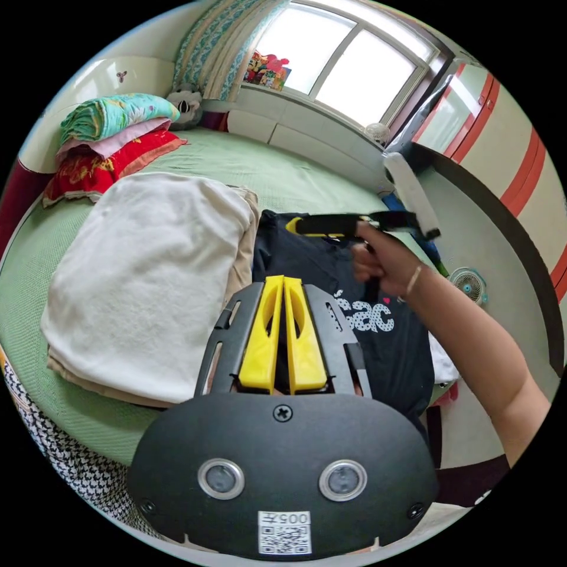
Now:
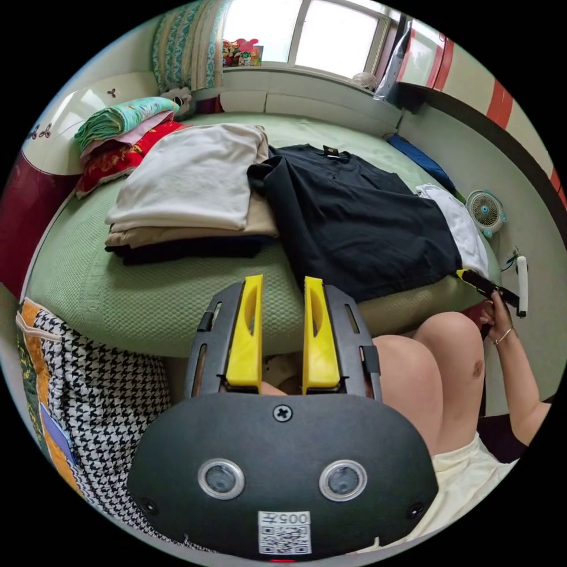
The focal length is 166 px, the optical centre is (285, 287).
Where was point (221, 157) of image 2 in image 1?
[180, 261]
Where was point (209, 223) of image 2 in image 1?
[162, 400]
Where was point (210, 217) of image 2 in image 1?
[162, 394]
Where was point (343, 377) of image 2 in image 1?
on the gripper
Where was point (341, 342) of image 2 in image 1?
moved
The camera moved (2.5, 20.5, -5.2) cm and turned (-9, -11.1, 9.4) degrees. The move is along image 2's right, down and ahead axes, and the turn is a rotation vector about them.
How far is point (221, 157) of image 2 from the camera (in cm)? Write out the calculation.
Same point in image 1: (180, 261)
Lens distortion: too large to triangulate
Depth ≈ 24.6 cm
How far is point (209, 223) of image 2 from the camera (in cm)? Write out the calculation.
Same point in image 1: (162, 400)
Lens distortion: too large to triangulate
Depth ≈ 21.3 cm
